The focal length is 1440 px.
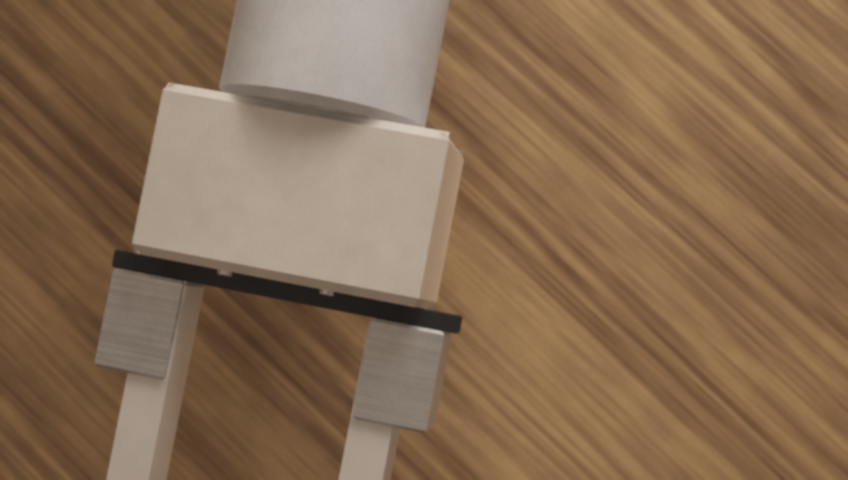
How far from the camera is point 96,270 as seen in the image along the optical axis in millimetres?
625

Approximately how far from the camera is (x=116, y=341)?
0.473 metres

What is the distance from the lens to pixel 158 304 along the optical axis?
1.548ft

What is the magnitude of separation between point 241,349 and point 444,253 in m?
0.157

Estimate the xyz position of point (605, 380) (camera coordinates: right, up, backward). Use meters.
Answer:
(0.078, -0.060, -0.617)

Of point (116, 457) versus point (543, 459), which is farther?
point (543, 459)

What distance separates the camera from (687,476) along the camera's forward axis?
2.005ft

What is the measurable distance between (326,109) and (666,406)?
23.6 cm

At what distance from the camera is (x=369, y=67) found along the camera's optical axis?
0.451 meters

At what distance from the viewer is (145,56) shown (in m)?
0.639

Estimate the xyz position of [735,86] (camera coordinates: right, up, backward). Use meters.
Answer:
(0.137, 0.068, -0.637)

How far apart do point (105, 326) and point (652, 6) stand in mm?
297

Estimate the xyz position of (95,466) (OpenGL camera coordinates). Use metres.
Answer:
(-0.139, -0.096, -0.612)

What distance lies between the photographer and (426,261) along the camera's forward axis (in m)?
0.450

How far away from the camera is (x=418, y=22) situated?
462mm

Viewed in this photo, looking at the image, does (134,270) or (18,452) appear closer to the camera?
(134,270)

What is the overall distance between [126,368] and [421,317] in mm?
98

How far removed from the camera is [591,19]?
0.642m

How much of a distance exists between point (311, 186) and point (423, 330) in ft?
0.191

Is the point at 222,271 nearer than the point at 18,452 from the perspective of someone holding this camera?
Yes

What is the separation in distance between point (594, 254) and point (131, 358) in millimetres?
231
